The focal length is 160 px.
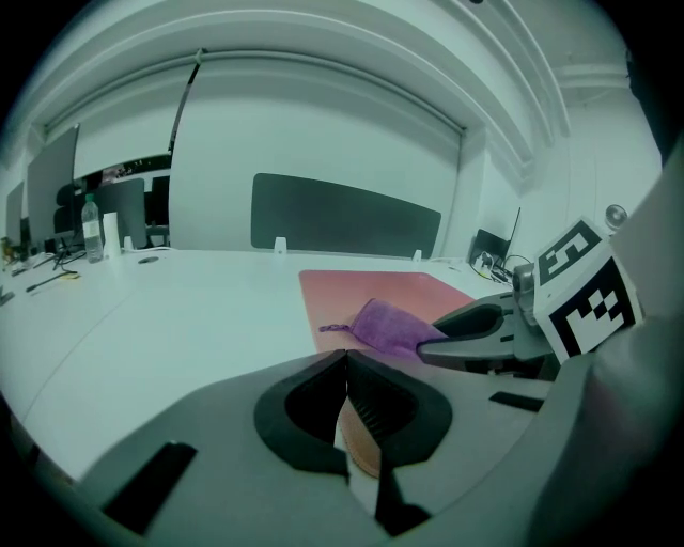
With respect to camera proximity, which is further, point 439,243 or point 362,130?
point 439,243

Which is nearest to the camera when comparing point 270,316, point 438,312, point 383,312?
point 383,312

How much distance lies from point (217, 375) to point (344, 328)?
0.157m

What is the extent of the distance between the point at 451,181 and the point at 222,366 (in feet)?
4.762

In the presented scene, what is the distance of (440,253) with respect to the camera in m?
1.143

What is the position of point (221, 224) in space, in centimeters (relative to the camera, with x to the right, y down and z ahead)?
(-56.5, -22.2, 63.0)

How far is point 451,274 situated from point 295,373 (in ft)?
2.360

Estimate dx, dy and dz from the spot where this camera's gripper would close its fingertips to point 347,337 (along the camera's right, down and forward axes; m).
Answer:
(-0.002, 0.029, 0.088)

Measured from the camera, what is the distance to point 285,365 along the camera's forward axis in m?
0.083

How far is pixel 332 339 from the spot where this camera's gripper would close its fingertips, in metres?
0.089

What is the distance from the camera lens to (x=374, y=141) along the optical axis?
715 millimetres

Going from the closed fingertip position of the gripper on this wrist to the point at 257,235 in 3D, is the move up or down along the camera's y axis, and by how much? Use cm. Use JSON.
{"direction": "up", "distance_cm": 17.0}

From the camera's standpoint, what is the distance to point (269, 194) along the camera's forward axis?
1.421ft

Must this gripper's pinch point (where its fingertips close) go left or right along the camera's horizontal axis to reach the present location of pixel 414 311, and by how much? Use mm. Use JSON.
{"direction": "right", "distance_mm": 124}

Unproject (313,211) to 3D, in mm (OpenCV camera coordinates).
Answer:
(-96, -199, 496)

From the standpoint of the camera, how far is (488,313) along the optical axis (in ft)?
0.451

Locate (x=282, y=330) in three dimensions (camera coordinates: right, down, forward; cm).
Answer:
(-7.9, 7.5, 19.4)

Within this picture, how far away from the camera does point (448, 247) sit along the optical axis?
1.083 m

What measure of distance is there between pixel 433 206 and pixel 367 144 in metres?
0.602

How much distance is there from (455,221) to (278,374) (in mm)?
1340

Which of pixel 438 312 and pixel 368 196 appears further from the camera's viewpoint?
pixel 368 196

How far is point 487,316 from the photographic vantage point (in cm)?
13.8

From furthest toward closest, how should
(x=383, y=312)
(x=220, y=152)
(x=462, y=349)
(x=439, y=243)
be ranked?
(x=439, y=243)
(x=220, y=152)
(x=383, y=312)
(x=462, y=349)

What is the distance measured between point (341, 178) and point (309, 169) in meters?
0.164

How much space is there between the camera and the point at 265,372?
0.241 ft

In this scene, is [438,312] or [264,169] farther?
[264,169]

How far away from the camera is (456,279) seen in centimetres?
54.3
